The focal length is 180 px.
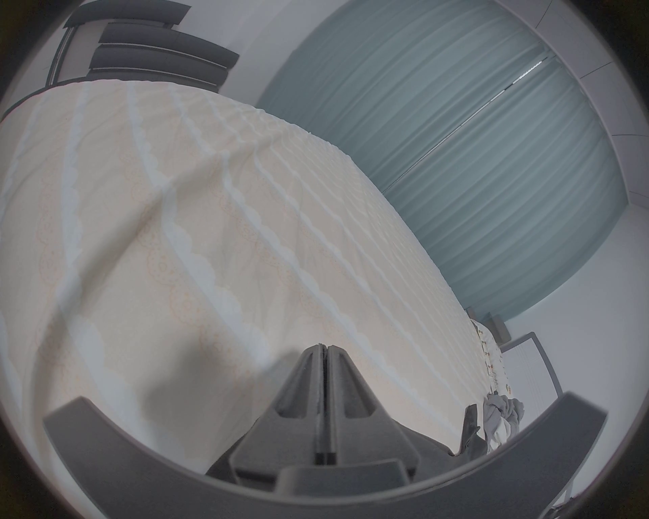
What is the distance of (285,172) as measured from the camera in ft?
0.869

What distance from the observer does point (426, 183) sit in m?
1.124

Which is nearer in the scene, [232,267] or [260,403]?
[260,403]

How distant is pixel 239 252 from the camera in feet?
0.424

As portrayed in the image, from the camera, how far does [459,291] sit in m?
1.305

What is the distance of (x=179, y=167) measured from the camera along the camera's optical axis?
12.4cm

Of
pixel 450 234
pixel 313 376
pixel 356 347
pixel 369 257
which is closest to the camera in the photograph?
pixel 313 376

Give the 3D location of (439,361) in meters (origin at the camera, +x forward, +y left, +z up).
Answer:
(0.275, -0.226, -0.200)

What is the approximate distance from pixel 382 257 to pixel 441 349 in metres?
0.249

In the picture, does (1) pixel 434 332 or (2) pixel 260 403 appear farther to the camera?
(1) pixel 434 332

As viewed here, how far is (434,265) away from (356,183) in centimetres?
70.1

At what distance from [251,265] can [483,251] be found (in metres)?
1.651

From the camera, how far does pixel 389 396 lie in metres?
0.146

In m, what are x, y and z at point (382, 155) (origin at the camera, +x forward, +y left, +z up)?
(1.185, -0.446, 0.796)

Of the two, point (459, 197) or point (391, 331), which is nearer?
point (391, 331)

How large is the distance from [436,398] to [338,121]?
1.700 meters

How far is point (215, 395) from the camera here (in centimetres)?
6.8

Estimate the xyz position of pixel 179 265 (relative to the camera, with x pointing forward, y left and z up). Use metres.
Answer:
(0.091, 0.091, -0.004)

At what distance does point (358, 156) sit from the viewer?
1263 millimetres

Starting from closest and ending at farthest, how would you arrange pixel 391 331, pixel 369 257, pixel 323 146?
1. pixel 391 331
2. pixel 369 257
3. pixel 323 146

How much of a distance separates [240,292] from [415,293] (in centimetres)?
37.4

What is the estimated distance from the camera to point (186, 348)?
7.1 cm

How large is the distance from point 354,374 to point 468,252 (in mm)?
1584
